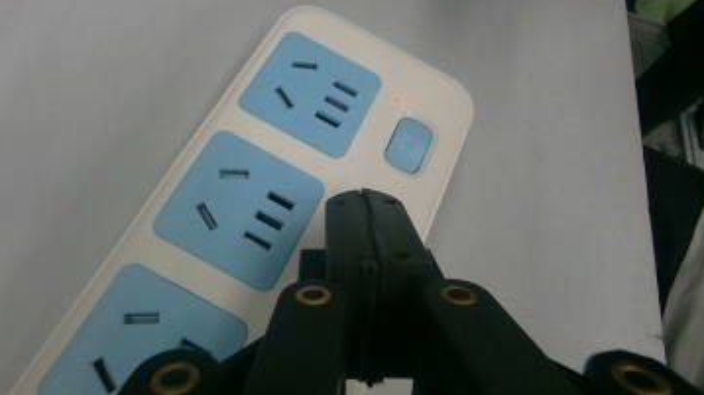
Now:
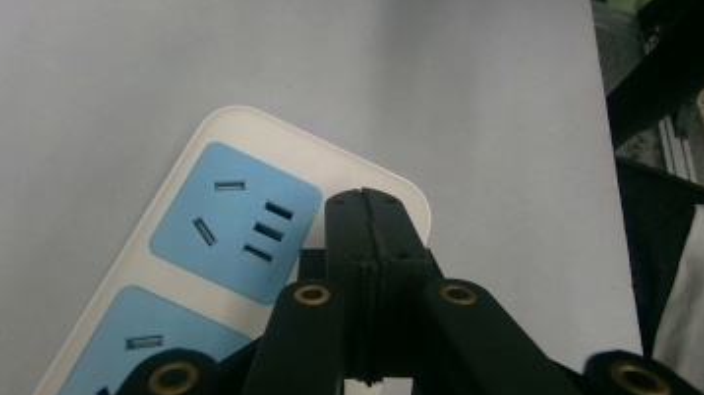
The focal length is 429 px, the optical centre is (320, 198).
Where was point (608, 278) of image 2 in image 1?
[626, 200]
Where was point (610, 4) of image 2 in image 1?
[639, 15]
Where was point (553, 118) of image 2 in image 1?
[582, 63]
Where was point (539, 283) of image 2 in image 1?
[563, 198]
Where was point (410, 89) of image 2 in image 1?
[453, 27]
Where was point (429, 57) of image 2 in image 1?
[472, 3]
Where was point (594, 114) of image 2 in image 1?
[620, 64]
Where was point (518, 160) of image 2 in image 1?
[548, 94]
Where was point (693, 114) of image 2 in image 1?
out of view
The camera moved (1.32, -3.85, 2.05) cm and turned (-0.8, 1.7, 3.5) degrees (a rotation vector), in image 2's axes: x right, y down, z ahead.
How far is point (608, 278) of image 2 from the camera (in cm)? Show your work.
Same point in image 1: (626, 200)
Lens distortion: small
Without the rotation = (626, 200) rotated by (0.8, -1.7, -3.5) degrees = (607, 176)
Shift in y = 176 - 278 = -102 px
Pixels from centre = 176 - 198 = -22 px
Depth = (focal length · move down - pixels from centre · move ahead) / shift = (429 · (-3.85) - (-22) · 2.05) / (-102) = (-1651.65 - (-45.1)) / (-102) = -1606.55 / (-102) = 15.8 cm
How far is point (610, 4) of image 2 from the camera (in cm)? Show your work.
Same point in image 1: (639, 15)
Lens distortion: small
Without the rotation = (639, 15) rotated by (0.8, -1.7, -3.5) degrees = (610, -7)
Shift in y = -7 - 4 = -11 px
Pixels from centre = -7 - 198 = -205 px
Depth = (focal length · move down - pixels from centre · move ahead) / shift = (429 · (-3.85) - (-205) · 2.05) / (-11) = (-1651.65 - (-420.25)) / (-11) = -1231.4 / (-11) = 111.9 cm
